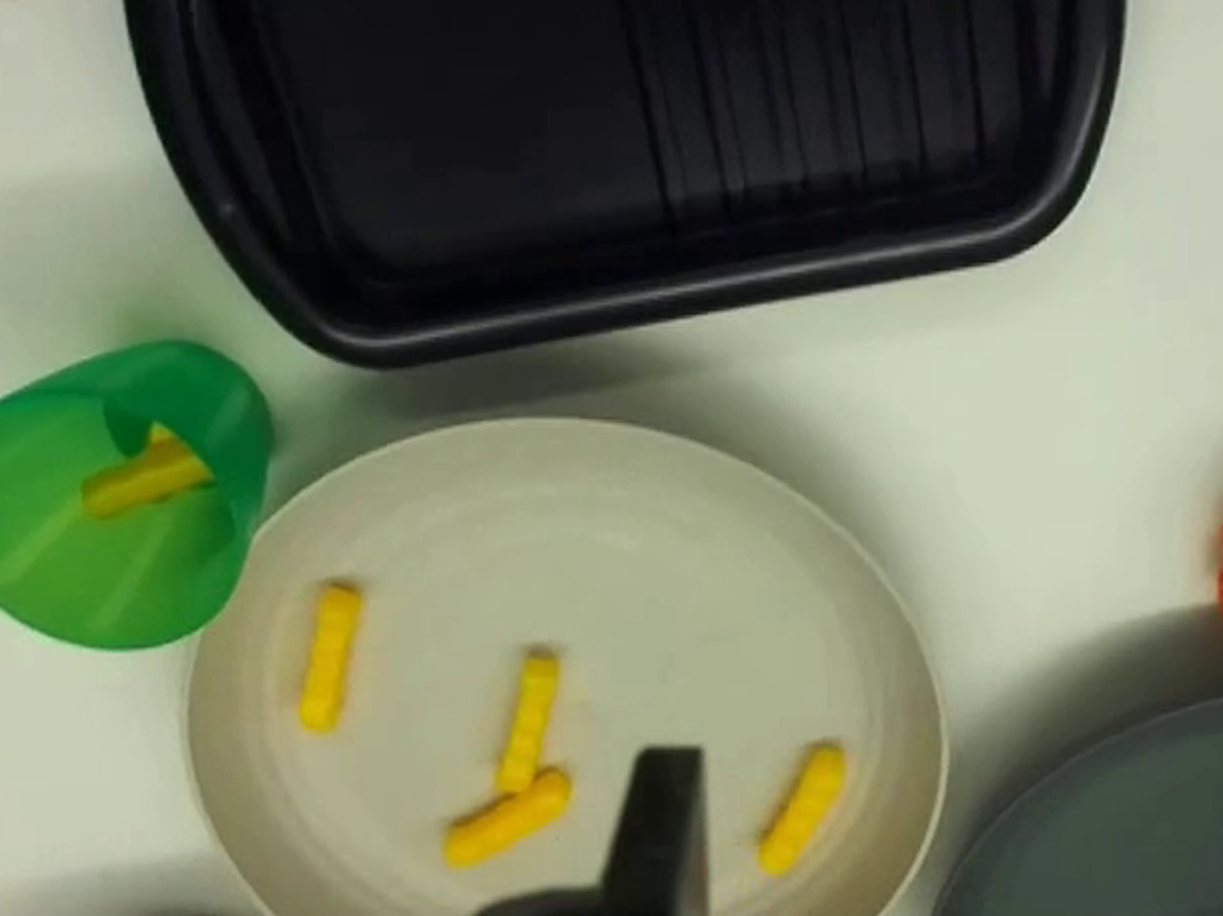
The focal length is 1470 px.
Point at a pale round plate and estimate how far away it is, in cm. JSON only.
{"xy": [584, 516], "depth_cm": 47.2}
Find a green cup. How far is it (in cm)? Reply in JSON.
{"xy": [105, 574], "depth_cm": 42.8}
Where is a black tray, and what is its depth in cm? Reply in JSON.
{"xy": [644, 85], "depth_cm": 41.2}
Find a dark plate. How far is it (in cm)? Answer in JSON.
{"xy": [1085, 846], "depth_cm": 54.5}
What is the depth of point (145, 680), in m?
0.501
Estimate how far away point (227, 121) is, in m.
0.396
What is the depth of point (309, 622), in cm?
48.4
